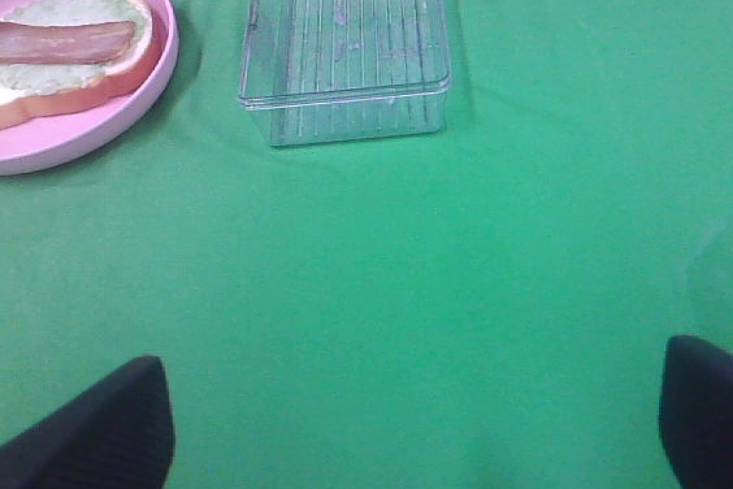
> In gripper-forward terms, how far away is the plate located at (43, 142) from the tips?
Roughly 34cm.
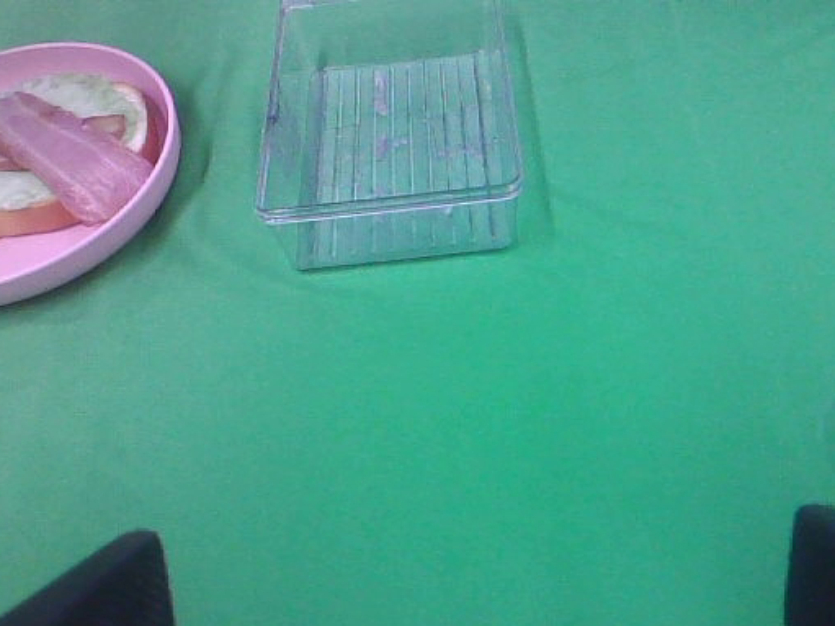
> In gripper-forward terms, how far away is the plate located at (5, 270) from the tips?
Roughly 34cm.
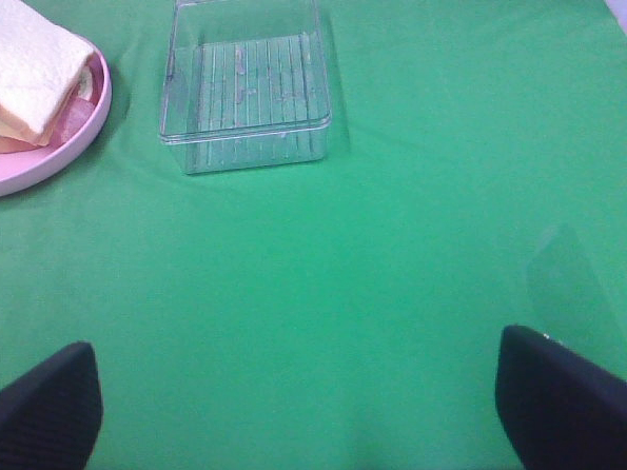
> In gripper-forward terms, how far away is the plate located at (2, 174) from the tips?
Roughly 34cm.
